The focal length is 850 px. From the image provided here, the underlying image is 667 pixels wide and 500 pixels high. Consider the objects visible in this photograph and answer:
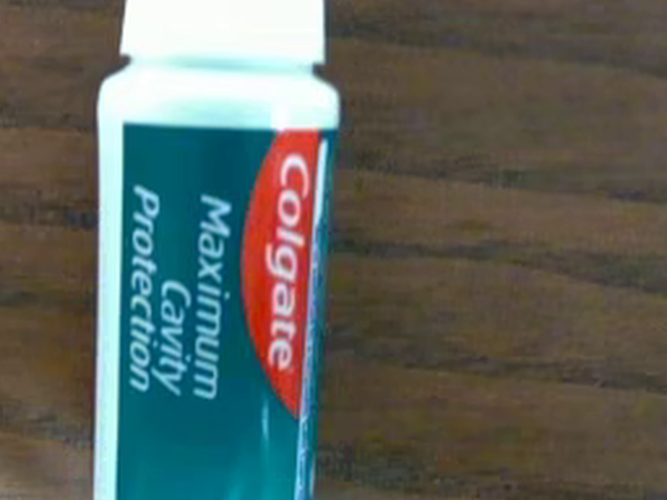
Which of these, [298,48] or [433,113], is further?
[433,113]

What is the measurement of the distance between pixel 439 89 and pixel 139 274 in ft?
0.13

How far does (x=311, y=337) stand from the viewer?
75 millimetres

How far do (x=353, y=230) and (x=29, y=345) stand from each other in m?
0.04

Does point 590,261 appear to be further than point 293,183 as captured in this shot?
Yes

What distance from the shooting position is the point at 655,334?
0.326 feet

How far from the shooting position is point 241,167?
6.9 centimetres

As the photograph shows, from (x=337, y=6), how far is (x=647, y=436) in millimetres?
59

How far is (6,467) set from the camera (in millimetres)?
91

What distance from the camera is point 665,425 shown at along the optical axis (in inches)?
3.97

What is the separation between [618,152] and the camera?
96 millimetres

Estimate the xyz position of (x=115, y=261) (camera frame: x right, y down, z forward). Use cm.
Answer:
(-1.9, 0.1, 7.0)

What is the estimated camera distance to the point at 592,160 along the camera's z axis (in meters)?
0.10

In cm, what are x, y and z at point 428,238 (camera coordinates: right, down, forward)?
(1.0, -0.1, 9.5)

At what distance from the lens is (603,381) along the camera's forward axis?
3.91 inches

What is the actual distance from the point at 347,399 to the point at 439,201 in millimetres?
24

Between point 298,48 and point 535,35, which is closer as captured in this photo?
point 298,48

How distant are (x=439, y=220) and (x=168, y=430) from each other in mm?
39

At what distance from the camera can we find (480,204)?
9.5 cm

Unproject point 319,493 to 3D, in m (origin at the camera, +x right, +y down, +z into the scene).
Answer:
(-0.002, 0.028, 0.096)
